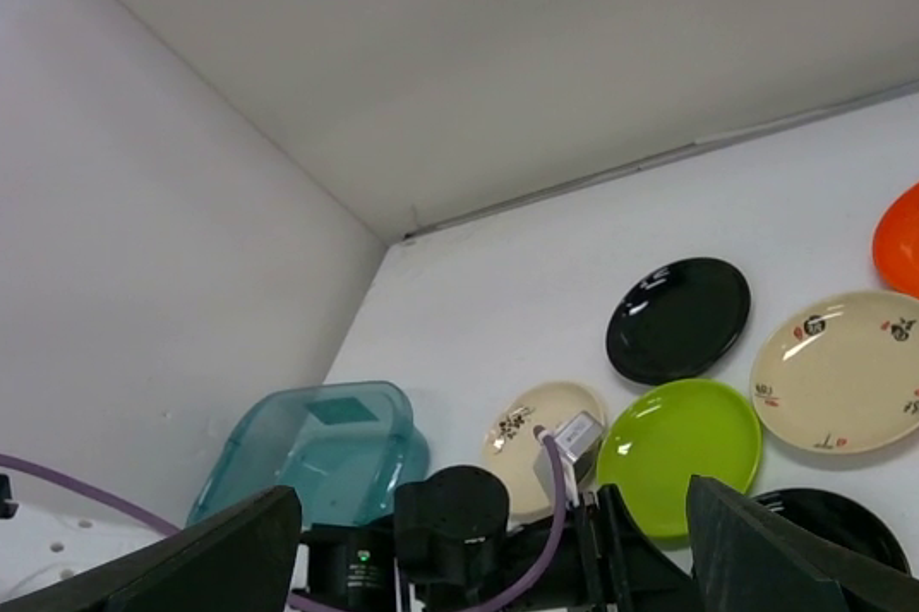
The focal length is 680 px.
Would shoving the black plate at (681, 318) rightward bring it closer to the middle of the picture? no
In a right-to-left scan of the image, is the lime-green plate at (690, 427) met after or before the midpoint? before
